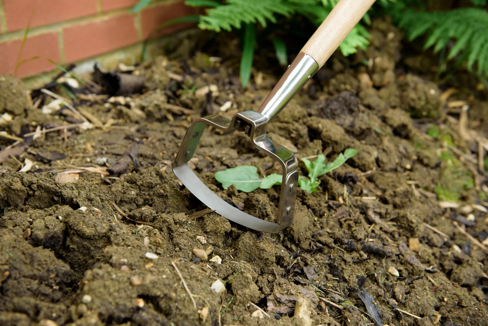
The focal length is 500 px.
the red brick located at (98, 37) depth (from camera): 101 cm
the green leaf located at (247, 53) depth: 107 cm
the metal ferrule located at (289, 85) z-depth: 68 cm
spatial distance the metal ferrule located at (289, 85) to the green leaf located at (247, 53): 41 cm
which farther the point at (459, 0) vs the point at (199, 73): the point at (459, 0)
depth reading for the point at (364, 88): 106 cm
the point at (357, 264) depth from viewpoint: 74 cm
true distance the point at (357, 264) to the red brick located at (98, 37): 67 cm
